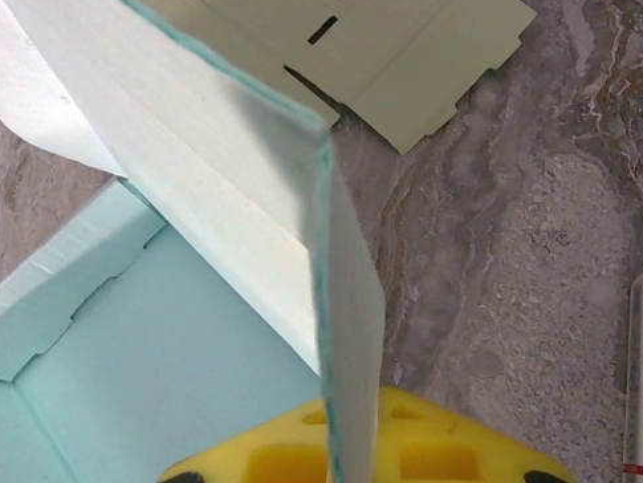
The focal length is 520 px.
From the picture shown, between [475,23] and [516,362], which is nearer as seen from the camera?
[516,362]

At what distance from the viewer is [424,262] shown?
22.2 cm

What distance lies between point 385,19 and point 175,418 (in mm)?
211

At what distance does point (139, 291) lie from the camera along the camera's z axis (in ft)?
0.812

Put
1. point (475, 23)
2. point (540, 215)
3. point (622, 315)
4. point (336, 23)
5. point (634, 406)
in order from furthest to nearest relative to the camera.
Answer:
point (336, 23)
point (475, 23)
point (540, 215)
point (622, 315)
point (634, 406)

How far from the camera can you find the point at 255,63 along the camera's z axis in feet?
0.904

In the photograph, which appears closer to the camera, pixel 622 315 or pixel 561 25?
pixel 622 315

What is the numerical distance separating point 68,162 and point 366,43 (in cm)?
17.1

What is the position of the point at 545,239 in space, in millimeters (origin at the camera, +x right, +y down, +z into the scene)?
(95, -1, 214)

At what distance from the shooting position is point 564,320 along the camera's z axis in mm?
201

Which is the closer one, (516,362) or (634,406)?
(634,406)

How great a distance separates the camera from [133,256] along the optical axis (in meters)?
0.253

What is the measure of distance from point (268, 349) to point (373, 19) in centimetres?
17.1

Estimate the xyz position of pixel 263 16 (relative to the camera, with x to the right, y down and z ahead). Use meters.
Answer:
(-0.032, -0.124, 0.282)

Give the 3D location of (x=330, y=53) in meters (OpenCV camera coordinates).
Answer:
(0.005, -0.096, 0.261)

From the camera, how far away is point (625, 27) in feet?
0.792

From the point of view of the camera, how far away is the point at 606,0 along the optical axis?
0.818ft

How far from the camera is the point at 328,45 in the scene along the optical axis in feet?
0.863

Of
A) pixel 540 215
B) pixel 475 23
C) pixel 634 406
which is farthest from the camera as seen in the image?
pixel 475 23

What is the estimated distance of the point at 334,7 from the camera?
0.270m

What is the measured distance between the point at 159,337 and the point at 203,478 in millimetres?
181

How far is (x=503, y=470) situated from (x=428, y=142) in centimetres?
19.6

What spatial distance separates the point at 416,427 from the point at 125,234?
200 mm
